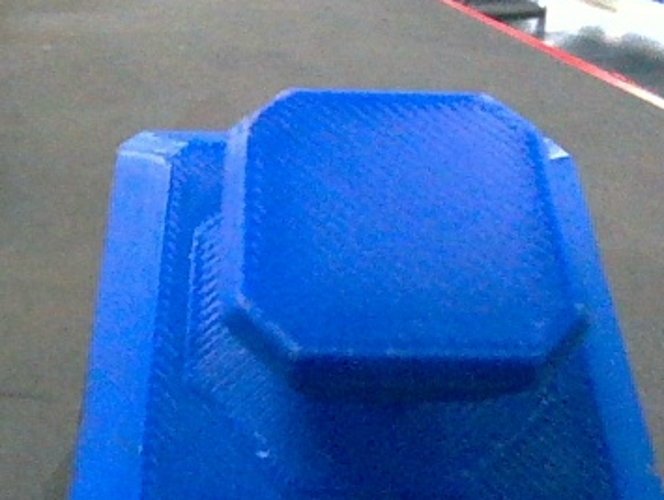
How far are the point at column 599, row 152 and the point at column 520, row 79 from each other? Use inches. 8.4 inches
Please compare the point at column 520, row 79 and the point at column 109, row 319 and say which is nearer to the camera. The point at column 109, row 319
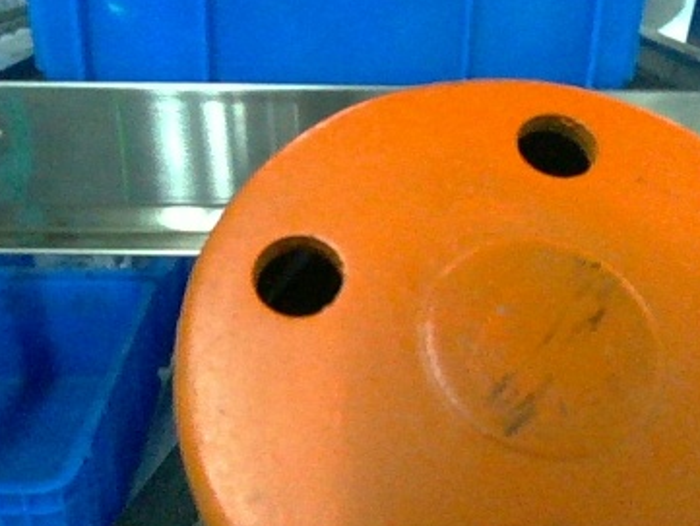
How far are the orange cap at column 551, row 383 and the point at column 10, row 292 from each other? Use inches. 43.3 inches
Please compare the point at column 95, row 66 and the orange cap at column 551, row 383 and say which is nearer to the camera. The orange cap at column 551, row 383
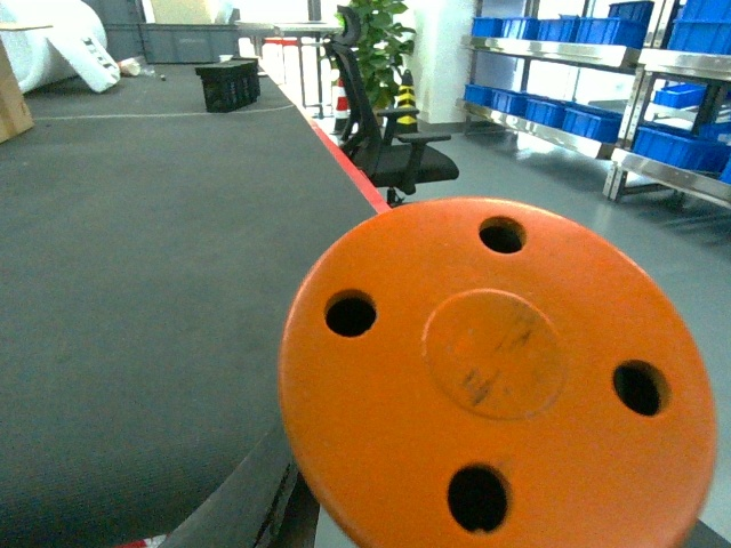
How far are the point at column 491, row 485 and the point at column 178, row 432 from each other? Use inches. 13.8 inches
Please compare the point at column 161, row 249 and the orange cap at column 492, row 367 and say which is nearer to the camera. The orange cap at column 492, row 367
